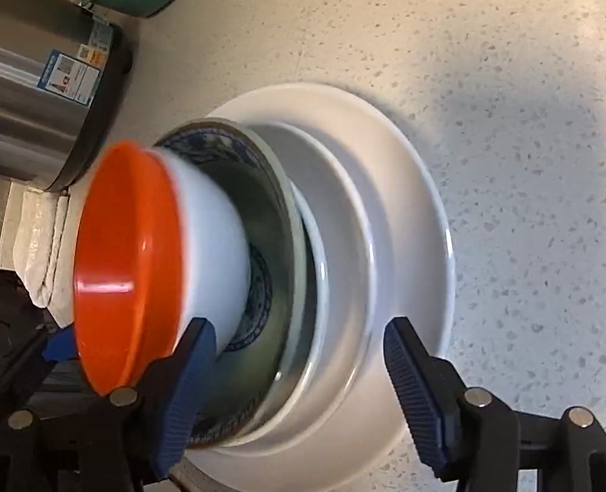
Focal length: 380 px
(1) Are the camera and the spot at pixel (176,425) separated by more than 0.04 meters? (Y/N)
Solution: Y
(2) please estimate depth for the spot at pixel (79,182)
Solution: 0.404 meters
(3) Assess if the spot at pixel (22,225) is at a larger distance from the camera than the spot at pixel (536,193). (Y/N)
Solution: Y
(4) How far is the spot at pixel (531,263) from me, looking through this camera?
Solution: 0.129 meters
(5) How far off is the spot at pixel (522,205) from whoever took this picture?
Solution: 0.134 meters
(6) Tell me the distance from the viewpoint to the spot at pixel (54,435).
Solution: 0.064 meters
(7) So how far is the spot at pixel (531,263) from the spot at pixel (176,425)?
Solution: 0.136 meters
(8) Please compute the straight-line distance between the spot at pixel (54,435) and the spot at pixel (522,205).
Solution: 0.173 meters
